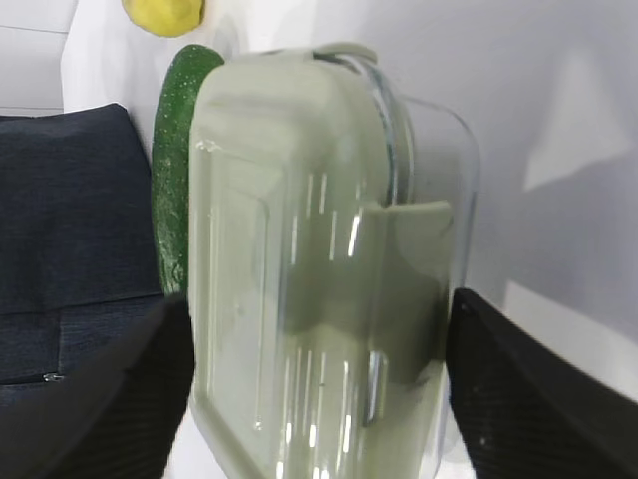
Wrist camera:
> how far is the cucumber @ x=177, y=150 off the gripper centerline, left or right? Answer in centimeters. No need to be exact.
Approximately 7 cm to the left.
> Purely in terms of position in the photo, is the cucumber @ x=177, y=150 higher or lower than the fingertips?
The cucumber @ x=177, y=150 is higher in the photo.
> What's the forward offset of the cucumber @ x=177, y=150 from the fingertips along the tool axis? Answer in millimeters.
The cucumber @ x=177, y=150 is 169 mm ahead.
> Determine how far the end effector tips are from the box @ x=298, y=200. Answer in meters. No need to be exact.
Around 0.03 m to the box @ x=298, y=200.
